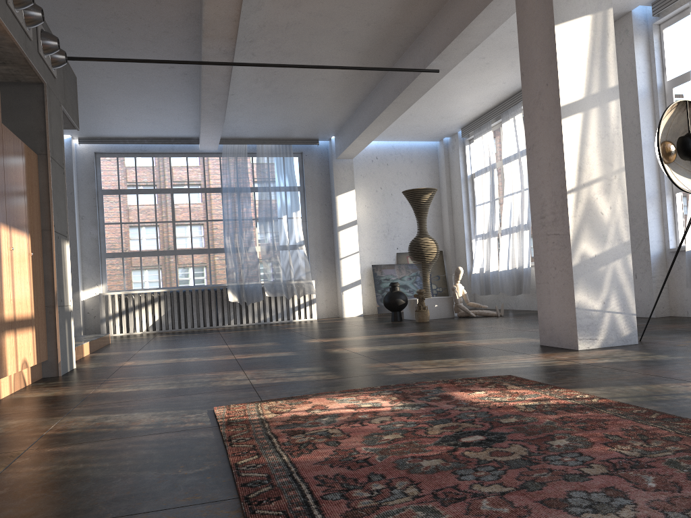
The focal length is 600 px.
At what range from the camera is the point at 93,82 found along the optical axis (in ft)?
29.4

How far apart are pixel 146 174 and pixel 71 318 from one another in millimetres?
6987

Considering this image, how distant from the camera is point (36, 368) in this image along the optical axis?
17.3 feet

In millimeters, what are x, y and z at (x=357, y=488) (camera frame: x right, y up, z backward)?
(-39, -667, -1839)

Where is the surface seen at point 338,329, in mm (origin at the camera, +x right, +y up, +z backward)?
(-508, -899, -9349)

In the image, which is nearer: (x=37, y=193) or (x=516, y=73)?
(x=37, y=193)

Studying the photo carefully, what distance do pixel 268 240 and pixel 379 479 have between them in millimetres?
11146

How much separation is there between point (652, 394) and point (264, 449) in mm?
1927

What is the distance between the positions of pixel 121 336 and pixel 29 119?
6.57m

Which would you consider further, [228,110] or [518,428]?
[228,110]

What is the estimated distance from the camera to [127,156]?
12.3 metres

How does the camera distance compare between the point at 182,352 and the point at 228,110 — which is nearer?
the point at 182,352

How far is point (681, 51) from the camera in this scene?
742 cm

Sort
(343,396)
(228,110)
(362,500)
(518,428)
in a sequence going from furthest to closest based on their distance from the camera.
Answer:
(228,110) → (343,396) → (518,428) → (362,500)

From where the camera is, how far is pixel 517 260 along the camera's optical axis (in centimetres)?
1098

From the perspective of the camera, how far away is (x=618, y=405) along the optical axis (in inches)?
109

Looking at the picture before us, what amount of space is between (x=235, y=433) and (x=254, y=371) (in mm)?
2266

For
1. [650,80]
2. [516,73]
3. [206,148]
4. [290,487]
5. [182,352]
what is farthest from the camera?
[206,148]

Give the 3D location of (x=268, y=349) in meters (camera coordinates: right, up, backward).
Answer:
(-1.16, -0.88, -6.80)

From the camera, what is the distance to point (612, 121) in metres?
5.07

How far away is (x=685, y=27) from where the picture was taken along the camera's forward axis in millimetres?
7335

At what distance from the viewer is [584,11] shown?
16.5 ft

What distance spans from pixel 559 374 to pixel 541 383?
337 mm
